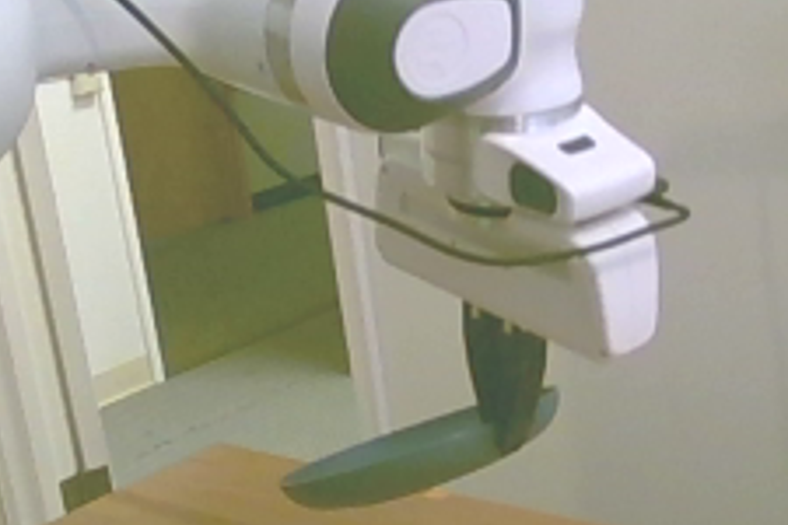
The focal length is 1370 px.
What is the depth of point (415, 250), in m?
0.81
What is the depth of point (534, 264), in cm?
72.7
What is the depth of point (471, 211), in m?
0.73
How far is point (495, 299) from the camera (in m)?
0.76
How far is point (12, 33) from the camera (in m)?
0.49
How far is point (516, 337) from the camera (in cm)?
77.0
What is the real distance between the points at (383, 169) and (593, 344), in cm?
18.1
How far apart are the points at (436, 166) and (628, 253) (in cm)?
11.3
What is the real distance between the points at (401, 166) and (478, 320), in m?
0.10
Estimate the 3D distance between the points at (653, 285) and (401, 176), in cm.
17.3
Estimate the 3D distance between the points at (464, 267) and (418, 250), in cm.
4.1
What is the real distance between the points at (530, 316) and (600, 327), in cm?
5.6
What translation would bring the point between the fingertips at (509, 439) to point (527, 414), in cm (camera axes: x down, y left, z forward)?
-1.6, -0.9, -1.8
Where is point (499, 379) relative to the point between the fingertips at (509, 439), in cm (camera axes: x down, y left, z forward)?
-3.8, 0.8, -3.0
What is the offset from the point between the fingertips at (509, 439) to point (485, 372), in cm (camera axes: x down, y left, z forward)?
-4.1, 1.6, -2.1
